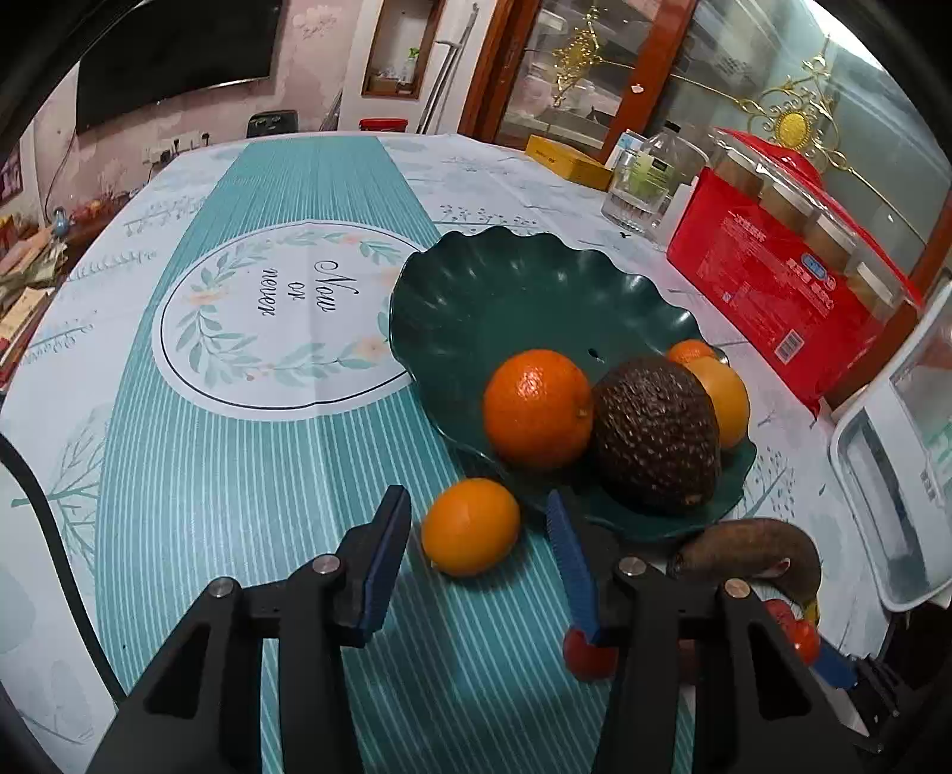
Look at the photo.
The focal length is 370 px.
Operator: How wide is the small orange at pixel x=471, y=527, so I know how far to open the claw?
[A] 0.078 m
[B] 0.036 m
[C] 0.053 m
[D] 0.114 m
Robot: B
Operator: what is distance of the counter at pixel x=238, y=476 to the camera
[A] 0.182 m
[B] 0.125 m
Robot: B
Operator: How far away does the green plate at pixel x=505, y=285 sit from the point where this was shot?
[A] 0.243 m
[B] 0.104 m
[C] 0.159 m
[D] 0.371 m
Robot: A
